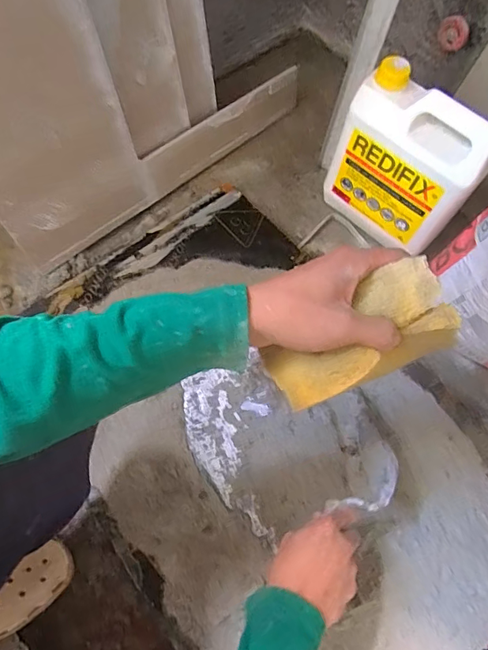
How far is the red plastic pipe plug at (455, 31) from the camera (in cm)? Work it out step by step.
Endpoints: (453, 15), (453, 52)
Actual size: about 6.1 cm
Apparent size = 52 - 15 = 37 px
Focal length: about 440 px
Distance = focal length * actual size / apparent size = 440 * 6.1 / 37 = 72.5 cm
